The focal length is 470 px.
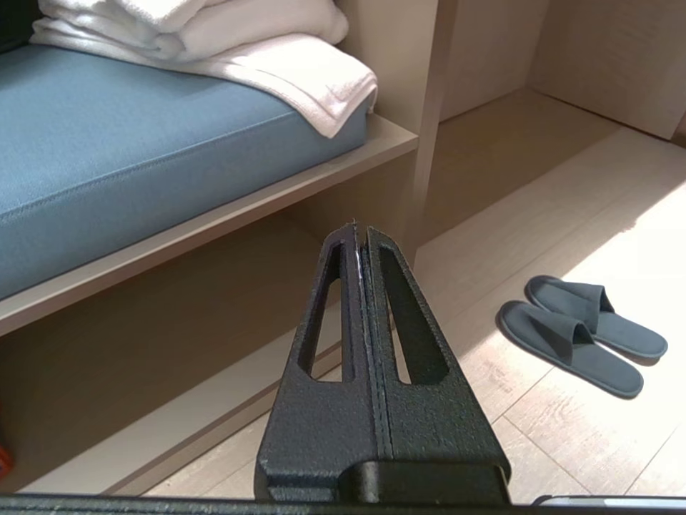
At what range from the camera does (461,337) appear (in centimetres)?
93.3

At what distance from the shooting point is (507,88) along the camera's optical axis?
5.632 feet

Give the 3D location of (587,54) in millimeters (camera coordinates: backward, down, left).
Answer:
(-1581, -671, -805)

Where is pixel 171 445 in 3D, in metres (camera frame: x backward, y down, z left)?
(-0.673, 0.279, 0.254)

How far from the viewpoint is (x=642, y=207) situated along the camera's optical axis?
4.144ft

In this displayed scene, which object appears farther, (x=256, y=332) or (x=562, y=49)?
(x=562, y=49)

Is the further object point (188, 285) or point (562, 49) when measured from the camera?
point (562, 49)

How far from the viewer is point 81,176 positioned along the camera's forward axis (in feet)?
1.353

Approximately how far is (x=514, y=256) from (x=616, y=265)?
0.232 meters

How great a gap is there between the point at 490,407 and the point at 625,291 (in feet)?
1.501

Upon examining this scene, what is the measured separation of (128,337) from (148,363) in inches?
2.95

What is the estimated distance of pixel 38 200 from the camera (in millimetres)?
392

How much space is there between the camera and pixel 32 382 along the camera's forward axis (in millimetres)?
733

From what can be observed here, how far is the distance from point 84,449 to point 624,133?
5.613 ft

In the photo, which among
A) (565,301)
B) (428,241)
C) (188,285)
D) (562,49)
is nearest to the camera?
(188,285)

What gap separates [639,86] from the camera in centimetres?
150.8

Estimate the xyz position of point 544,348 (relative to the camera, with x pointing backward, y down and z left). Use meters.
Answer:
(-0.903, 0.173, -0.383)

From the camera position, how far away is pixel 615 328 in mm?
945

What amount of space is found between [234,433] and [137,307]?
0.991 feet

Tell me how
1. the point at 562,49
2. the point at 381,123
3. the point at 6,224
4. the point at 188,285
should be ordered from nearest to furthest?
1. the point at 6,224
2. the point at 381,123
3. the point at 188,285
4. the point at 562,49

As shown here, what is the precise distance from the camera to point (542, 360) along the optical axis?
900mm

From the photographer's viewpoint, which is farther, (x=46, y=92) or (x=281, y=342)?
(x=281, y=342)

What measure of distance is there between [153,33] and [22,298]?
0.312 m
